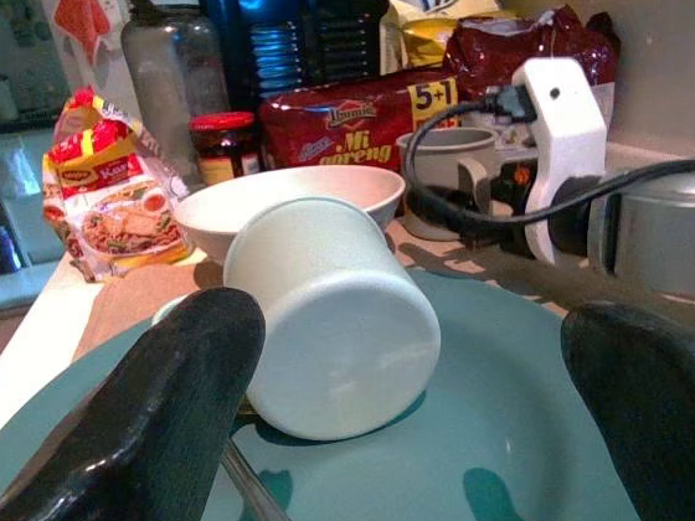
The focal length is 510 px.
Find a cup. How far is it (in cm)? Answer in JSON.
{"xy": [350, 351], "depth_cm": 18.4}
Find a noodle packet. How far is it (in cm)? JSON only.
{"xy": [111, 192], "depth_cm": 39.7}
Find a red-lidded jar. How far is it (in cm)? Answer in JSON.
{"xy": [224, 137], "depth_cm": 46.1}
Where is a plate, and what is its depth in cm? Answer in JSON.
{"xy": [492, 474], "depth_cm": 17.9}
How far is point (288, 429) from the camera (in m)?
0.192
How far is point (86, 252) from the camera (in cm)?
39.1
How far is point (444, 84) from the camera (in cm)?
46.0
